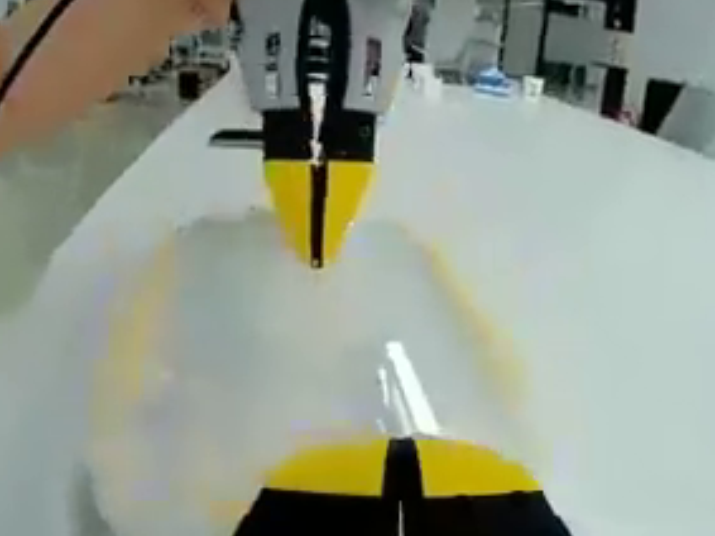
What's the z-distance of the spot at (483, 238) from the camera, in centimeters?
51.2 centimeters.
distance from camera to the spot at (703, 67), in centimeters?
Estimated at 243.7 centimeters.
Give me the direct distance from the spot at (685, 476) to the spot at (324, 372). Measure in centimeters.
Looks like 20.9 centimeters.
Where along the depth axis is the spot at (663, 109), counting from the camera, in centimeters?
Approximately 245.2 centimeters.
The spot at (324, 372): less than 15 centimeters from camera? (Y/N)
N.
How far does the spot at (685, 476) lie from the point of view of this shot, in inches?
Somewhere near 8.8 inches.
